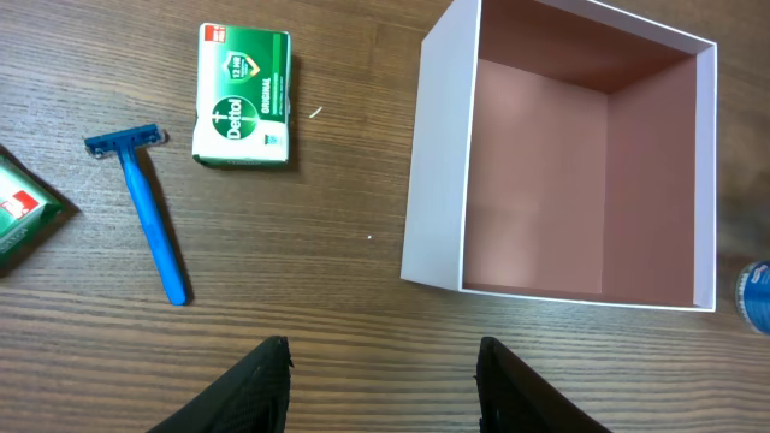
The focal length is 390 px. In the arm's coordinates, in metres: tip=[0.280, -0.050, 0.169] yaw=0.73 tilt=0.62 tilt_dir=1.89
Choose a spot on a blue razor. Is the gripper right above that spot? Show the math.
Blue razor: pixel (118, 143)
Where the gripper would land: (310, 292)
Gap right in the picture ≈ -0.119 m
Gap up in the picture ≈ 0.092 m
Picture right, in the arm's axes = (cos(yaw), sin(yaw)) = (cos(0.73), sin(0.73)) = (0.745, 0.667)
Picture up, in the arm's axes = (-sin(yaw), cos(yaw)) = (-0.667, 0.745)
Move = gap right · picture right + gap up · picture up = -0.119 · (0.745, 0.667) + 0.092 · (-0.667, 0.745) = (-0.150, -0.011) m
Goal = tip + move = (0.280, -0.050) + (-0.150, -0.011) = (0.130, -0.061) m
Distance to move = √((-0.150)² + (-0.011)²) = 0.150 m
Lined up (within 0.02 m)? 0.150 ≥ 0.02, so no
